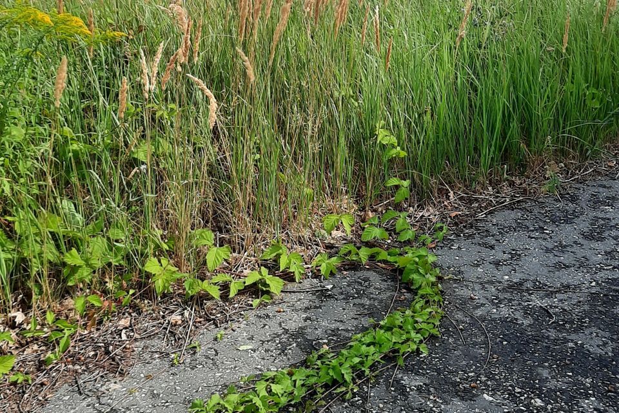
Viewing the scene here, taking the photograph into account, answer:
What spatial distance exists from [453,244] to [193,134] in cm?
153

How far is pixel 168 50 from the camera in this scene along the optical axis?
313 centimetres

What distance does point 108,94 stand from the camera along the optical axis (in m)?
3.21

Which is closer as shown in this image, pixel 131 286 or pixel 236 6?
pixel 131 286

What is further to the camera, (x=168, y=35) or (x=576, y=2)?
(x=576, y=2)

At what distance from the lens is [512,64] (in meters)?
3.86

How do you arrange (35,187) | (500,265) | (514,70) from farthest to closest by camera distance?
(514,70), (500,265), (35,187)

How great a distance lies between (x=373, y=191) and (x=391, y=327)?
1.21 metres

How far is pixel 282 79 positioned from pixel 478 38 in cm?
160

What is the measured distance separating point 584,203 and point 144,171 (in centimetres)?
265

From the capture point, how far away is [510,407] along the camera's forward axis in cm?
207

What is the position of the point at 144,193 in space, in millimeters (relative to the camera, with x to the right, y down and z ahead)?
(-748, -57, 2652)

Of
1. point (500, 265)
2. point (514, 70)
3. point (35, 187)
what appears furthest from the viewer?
point (514, 70)

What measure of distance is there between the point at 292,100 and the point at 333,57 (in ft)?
1.15

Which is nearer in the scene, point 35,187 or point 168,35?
point 35,187

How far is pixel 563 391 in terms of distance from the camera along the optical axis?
2143mm

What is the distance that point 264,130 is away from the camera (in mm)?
3027

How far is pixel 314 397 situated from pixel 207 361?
1.66 ft

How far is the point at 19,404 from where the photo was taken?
7.20 feet

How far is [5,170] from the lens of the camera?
97.7 inches

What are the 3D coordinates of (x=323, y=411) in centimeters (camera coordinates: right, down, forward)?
(5, 73, 208)

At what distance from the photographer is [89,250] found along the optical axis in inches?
101

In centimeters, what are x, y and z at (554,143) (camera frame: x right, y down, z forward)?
(168, -43, 402)
